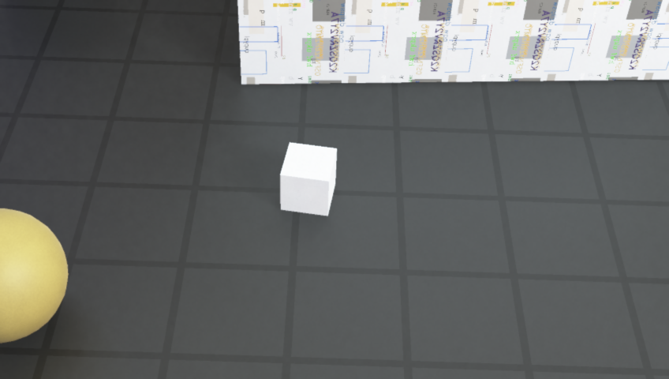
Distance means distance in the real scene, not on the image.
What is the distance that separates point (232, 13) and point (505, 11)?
176mm

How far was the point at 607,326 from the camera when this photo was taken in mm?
430

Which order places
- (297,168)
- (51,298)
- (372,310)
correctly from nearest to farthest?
(51,298) < (372,310) < (297,168)

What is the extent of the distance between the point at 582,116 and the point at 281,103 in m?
0.17

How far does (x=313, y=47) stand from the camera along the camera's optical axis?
1.748 ft

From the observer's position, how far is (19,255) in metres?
0.38

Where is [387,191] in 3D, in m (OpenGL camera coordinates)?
(0.027, -0.001, -0.489)

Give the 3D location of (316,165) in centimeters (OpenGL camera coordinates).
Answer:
(-0.9, 1.2, -46.6)

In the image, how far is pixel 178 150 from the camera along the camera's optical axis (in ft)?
1.66

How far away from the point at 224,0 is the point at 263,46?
96mm

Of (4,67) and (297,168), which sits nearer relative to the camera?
(297,168)

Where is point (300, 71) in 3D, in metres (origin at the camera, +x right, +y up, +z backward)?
(-0.020, 0.067, -0.544)

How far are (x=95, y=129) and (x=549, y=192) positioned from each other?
0.24m

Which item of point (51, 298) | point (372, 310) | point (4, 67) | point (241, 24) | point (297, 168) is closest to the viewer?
point (51, 298)

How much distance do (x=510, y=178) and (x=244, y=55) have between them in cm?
16.2

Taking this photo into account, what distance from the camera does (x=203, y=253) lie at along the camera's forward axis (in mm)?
454

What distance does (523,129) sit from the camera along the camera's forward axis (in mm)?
528

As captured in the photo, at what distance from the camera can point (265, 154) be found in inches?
19.92

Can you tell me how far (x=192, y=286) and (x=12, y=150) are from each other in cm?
13.8

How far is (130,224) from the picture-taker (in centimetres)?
46.6

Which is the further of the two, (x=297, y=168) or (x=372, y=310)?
(x=297, y=168)

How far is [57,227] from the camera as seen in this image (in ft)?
1.52
